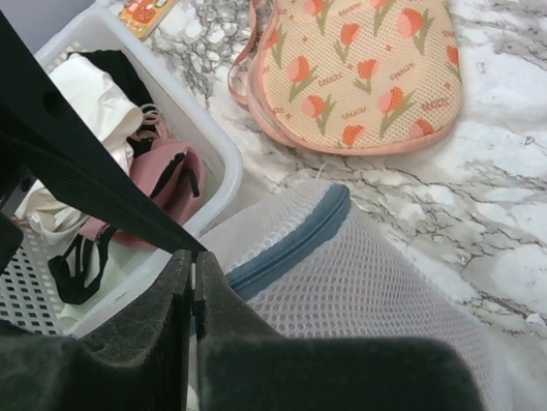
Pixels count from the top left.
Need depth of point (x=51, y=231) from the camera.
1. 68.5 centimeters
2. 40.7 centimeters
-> 2
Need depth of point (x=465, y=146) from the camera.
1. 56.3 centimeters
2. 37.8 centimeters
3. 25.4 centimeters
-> 2
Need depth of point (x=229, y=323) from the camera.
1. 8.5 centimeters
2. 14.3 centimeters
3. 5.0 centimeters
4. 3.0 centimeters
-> 1
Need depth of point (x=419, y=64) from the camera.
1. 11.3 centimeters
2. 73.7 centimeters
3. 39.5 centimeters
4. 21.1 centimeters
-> 3
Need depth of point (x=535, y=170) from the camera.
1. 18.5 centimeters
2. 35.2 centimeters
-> 2
